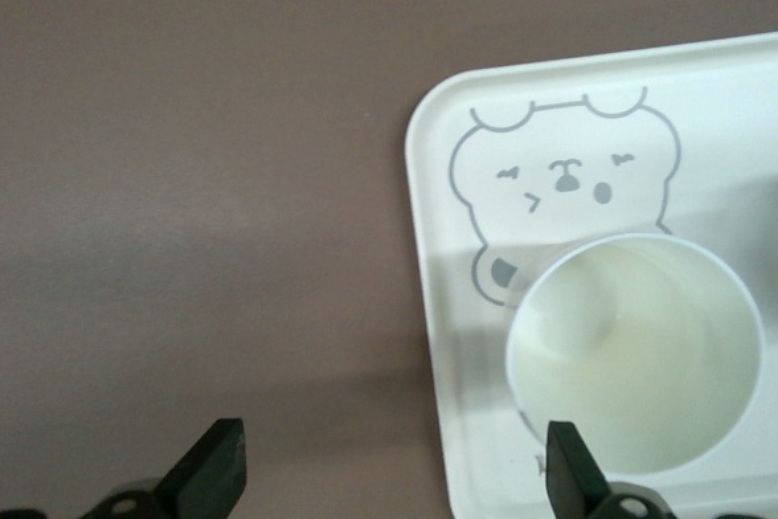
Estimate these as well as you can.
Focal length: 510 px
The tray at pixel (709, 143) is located 19 centimeters from the end effector's fingertips.
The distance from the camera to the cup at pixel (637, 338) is 24 centimeters.
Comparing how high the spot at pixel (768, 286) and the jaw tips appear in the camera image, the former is higher.
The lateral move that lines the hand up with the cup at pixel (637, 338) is 11 centimeters to the right.
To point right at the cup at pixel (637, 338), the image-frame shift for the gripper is up.
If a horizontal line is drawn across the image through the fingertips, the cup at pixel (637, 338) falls above it.
